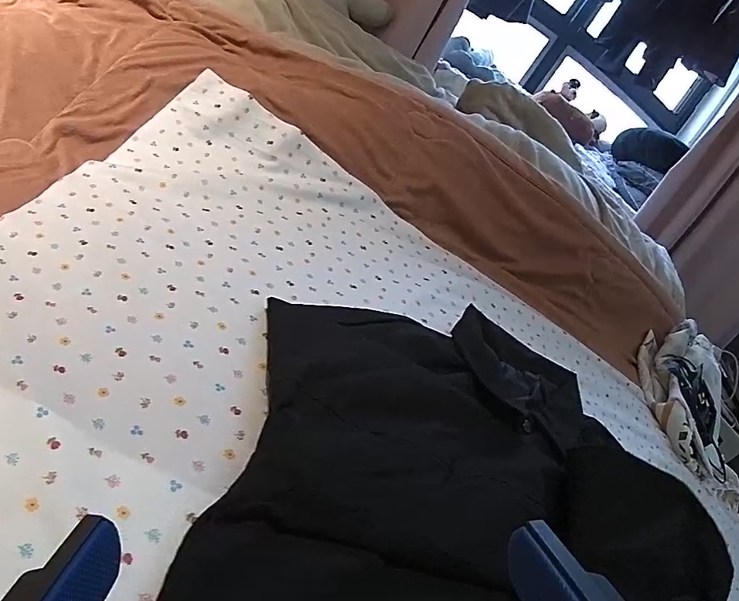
- How far does the surface at 259,45 sit from the surface at 260,334? Answer in cm.
- Around 50.3 cm, point to point.
- Any idea how far the surface at 158,170 is from the surface at 706,429? Answer in cm.
- Just about 91.6 cm.
- Am I right that the surface at 158,170 is closer to the camera than the surface at 581,131, or not?
- Yes
- Identify the one closer to the camera: the surface at 259,45 or the surface at 498,526.
- The surface at 498,526 is in front.
- Is the surface at 441,124 more distant from the camera than 41 cm?
- Yes
- Tell me the distance from the camera to the surface at 706,429. Answer in cm.
- Depth: 68.0 cm.
